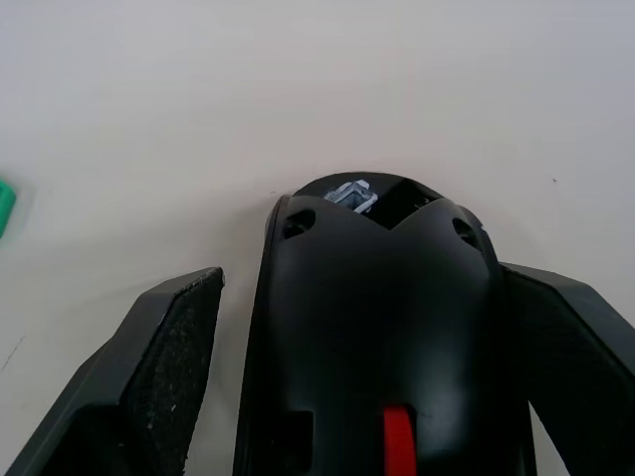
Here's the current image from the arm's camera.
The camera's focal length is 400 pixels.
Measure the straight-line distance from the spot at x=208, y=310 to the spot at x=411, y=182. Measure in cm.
6.9 centimetres

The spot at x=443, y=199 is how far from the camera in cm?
11.0 centimetres

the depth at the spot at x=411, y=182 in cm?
11.9 centimetres

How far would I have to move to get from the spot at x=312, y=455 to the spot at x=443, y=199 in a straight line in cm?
7.4 centimetres

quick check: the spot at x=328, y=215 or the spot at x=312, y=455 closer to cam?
the spot at x=312, y=455

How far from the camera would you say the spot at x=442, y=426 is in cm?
7.3 centimetres

